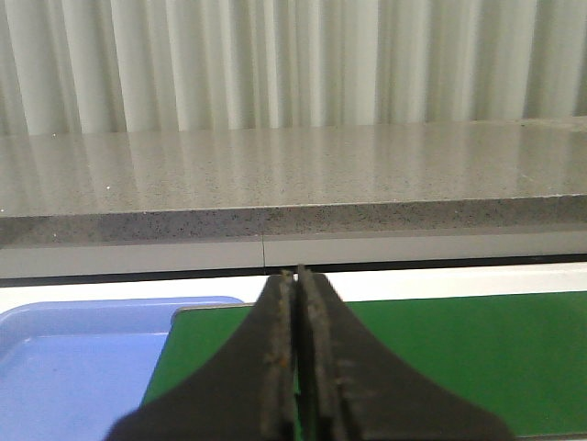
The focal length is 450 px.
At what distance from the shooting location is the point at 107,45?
107.6 cm

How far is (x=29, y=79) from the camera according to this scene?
3.489 feet

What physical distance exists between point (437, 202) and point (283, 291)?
0.492 meters

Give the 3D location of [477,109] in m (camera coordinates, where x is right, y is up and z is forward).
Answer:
(0.435, 0.215, 1.076)

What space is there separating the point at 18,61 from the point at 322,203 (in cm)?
88.2

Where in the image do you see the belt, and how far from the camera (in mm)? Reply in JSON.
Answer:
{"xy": [459, 357], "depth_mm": 322}

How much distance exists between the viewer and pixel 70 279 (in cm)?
60.0

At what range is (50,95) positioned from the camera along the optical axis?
1096 mm

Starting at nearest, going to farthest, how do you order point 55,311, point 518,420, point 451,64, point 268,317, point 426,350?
1. point 268,317
2. point 518,420
3. point 426,350
4. point 55,311
5. point 451,64

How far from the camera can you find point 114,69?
1093 millimetres

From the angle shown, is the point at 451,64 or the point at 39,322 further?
the point at 451,64

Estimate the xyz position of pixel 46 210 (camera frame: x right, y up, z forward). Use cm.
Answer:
(-31.6, -1.4, 57.9)

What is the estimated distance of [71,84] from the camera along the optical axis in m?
1.089

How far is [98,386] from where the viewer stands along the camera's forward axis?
0.408 metres

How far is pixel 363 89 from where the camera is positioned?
3.452 ft

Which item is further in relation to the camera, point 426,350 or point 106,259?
point 106,259

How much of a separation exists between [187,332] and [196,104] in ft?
2.708

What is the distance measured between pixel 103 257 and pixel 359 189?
35.2 cm

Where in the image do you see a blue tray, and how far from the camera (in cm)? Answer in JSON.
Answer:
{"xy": [73, 357], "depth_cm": 44.9}
